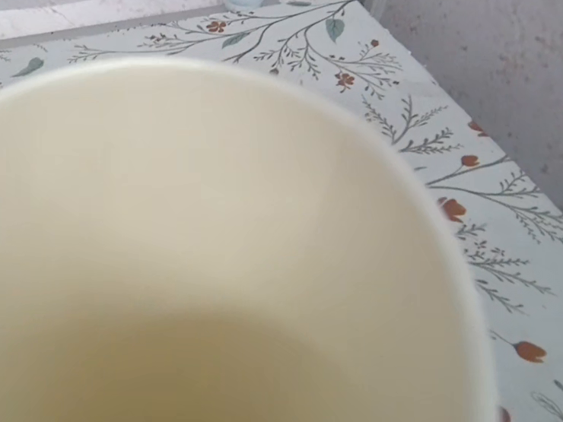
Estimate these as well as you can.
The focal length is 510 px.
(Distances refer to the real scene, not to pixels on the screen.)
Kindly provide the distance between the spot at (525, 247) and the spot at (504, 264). 1.8 centimeters
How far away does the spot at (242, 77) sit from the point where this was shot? 7.8 centimeters
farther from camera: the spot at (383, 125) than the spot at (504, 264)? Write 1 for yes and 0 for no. 1
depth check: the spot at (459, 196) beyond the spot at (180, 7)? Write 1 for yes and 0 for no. 0
